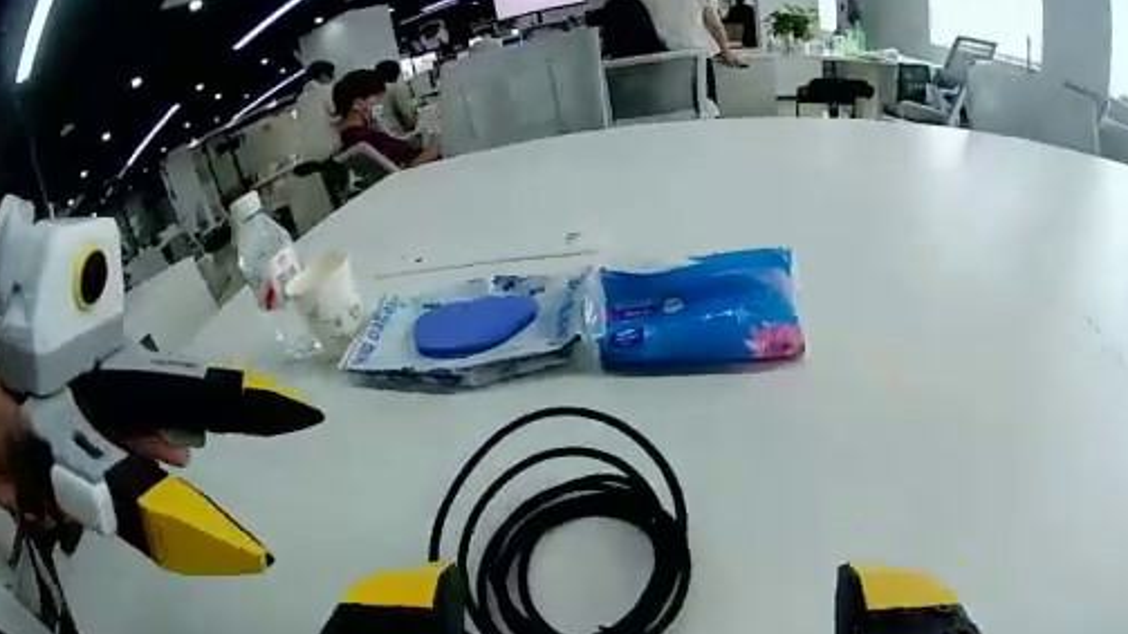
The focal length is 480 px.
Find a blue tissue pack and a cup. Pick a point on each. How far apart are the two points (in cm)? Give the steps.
Blue tissue pack: pixel (720, 308), depth: about 30.9 cm
Cup: pixel (321, 290), depth: about 34.7 cm
Gap across the image: about 33.3 cm
Depth gap = 34.7 - 30.9 = 3.8 cm
Distance = sqrt(gap across the image^2 + depth gap^2) = sqrt(33.3^2 + 3.8^2) = 33.5 cm
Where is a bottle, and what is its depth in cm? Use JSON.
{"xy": [263, 240], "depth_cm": 34.3}
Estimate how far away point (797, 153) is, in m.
0.676
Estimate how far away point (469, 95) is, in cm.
112.7
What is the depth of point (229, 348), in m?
0.470
